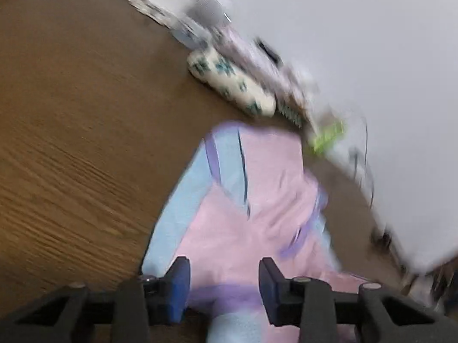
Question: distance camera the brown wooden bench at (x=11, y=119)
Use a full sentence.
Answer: The camera's distance to the brown wooden bench comes out to 19.2 centimeters.

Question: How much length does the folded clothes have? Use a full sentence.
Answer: Measured along its longest side, the folded clothes are about 17.0 centimeters.

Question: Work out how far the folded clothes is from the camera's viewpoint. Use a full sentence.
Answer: As far as I can tell, the folded clothes are 47.2 centimeters from the camera.

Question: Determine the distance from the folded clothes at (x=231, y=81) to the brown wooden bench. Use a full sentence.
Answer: The folded clothes and the brown wooden bench are 34.4 centimeters apart.

